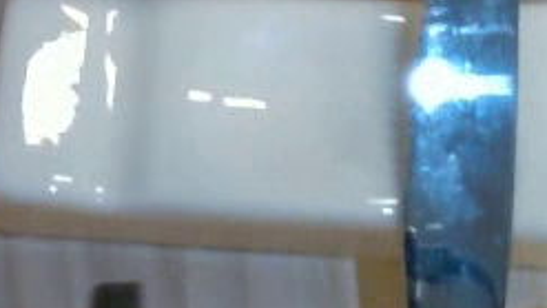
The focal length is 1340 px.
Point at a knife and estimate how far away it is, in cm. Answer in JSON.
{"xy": [461, 213], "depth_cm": 22.0}
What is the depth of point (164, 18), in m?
0.232
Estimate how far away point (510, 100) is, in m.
0.221
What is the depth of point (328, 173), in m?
0.224
